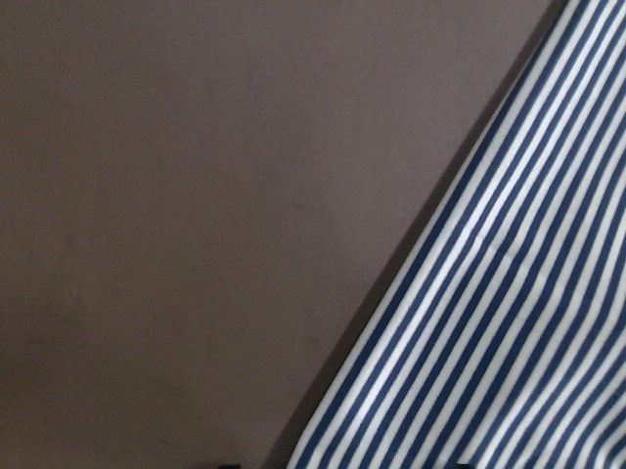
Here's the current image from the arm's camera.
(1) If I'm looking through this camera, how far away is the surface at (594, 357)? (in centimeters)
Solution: 16 cm
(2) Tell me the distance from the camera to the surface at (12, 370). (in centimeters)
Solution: 15 cm
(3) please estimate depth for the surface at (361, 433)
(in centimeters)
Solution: 15 cm
